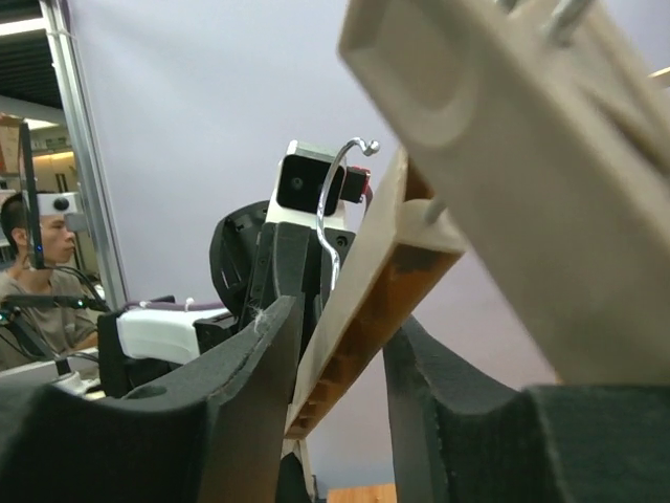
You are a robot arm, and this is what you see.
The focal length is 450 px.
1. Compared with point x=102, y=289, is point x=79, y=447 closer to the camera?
yes
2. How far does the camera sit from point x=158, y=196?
31.8 in
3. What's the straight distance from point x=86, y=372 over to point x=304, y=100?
25.0 in
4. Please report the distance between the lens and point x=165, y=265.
32.5 in
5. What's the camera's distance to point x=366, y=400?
32.4 in
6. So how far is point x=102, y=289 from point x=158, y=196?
8.0 in
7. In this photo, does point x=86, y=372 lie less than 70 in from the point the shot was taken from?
yes
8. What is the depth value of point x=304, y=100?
29.5 in
